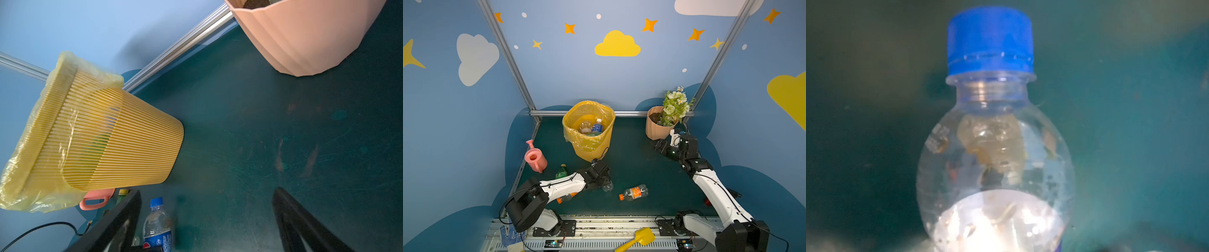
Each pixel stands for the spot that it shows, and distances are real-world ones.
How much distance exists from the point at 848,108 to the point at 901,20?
4.6 cm

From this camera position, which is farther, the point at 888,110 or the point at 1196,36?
the point at 1196,36

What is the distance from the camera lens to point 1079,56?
0.512 feet

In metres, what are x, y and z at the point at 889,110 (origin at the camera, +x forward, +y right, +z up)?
(0.095, -0.059, 0.007)

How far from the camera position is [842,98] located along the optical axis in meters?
0.09

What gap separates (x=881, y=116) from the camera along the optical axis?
0.308 feet

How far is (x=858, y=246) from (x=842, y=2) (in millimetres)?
106

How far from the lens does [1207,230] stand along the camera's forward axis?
0.31m

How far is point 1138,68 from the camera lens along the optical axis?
0.19m

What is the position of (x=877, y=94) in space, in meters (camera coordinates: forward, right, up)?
(0.093, -0.063, 0.014)

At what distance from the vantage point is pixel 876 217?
0.306 ft

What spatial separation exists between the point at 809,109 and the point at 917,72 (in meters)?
0.05

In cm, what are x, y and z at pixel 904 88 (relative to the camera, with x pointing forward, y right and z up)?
(9.9, -5.2, 1.7)

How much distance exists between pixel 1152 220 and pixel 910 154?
26.9 centimetres

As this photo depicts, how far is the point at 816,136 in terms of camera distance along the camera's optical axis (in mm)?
82

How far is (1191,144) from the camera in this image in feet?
0.84

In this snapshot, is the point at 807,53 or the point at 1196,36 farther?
the point at 1196,36

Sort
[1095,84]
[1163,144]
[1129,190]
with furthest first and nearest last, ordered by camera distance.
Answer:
1. [1163,144]
2. [1129,190]
3. [1095,84]

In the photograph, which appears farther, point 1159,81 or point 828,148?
point 1159,81

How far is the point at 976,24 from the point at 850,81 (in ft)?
0.22

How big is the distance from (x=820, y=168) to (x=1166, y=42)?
28.8 centimetres

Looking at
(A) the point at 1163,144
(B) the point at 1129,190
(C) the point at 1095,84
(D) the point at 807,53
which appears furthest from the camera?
(A) the point at 1163,144

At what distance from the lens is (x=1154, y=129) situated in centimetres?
21.4
